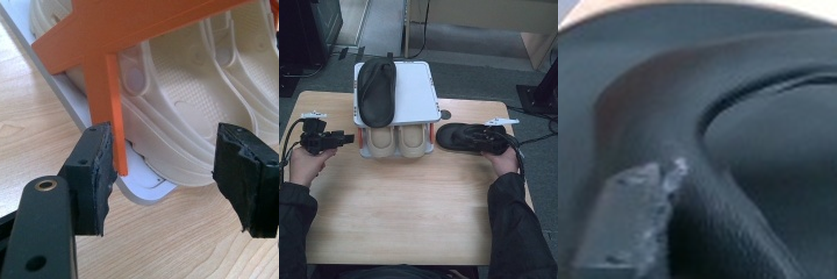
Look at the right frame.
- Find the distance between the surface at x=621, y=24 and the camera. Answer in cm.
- 20.4 centimetres
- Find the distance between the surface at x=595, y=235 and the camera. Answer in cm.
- 8.0 centimetres
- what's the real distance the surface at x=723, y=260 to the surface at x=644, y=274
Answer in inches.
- 0.9 inches
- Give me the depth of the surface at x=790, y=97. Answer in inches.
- 6.7 inches
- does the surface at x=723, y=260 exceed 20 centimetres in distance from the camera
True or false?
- false
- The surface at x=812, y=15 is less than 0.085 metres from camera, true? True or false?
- false
